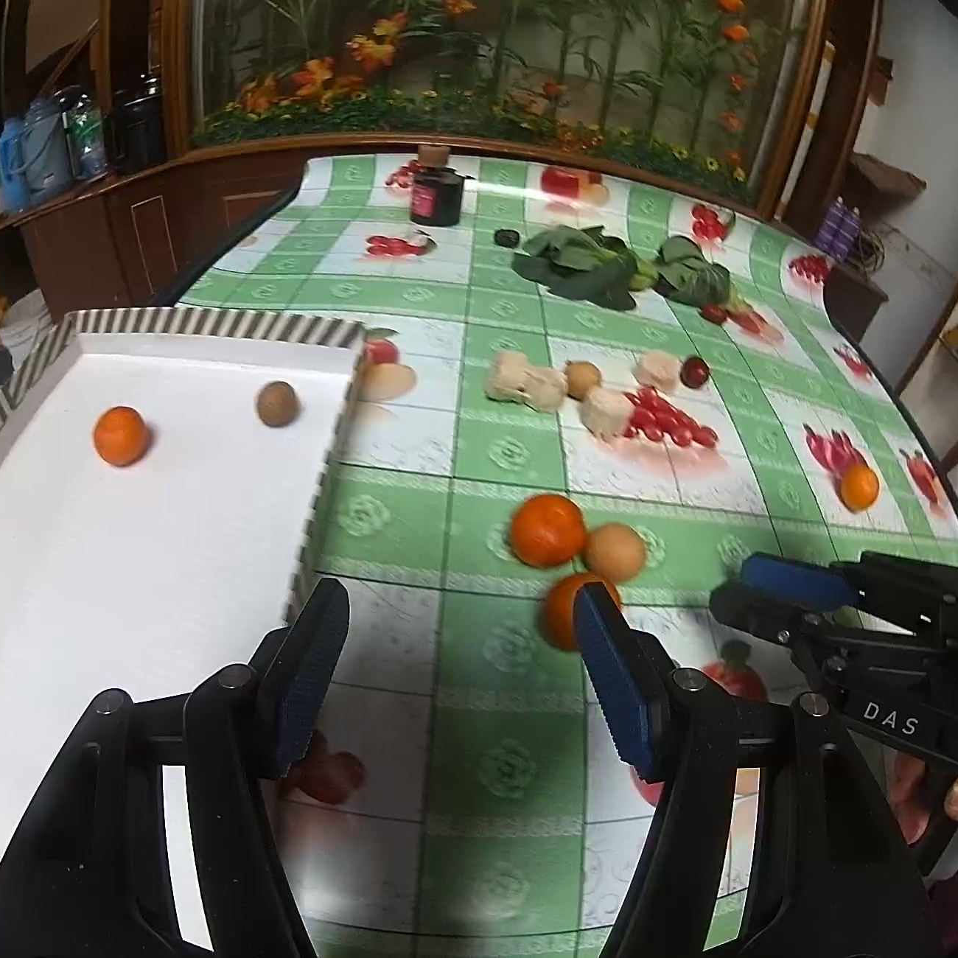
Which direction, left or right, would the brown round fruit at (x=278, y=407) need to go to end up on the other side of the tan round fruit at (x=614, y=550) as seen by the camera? right
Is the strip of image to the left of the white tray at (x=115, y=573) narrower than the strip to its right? yes
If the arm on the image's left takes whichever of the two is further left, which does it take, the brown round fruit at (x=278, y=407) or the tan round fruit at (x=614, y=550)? the brown round fruit
